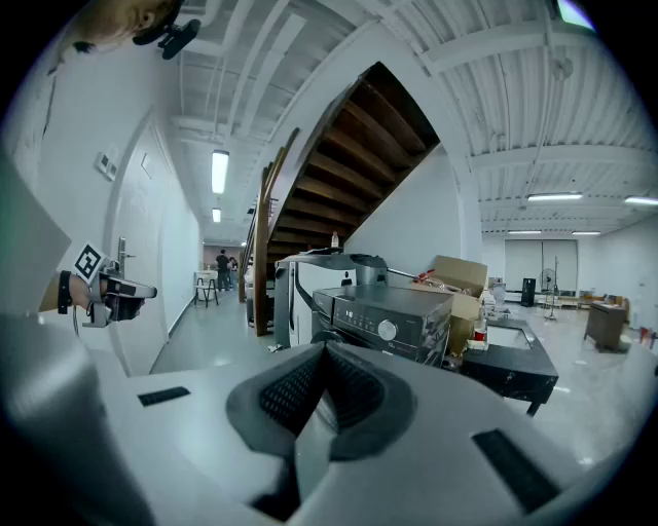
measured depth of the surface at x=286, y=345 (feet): 4.1
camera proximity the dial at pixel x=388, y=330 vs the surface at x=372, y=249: dial at pixel x=388, y=330
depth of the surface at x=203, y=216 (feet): 11.2
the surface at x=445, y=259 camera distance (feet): 4.7
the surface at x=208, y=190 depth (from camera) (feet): 8.1
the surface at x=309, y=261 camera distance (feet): 3.7
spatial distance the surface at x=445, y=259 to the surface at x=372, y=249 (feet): 3.2
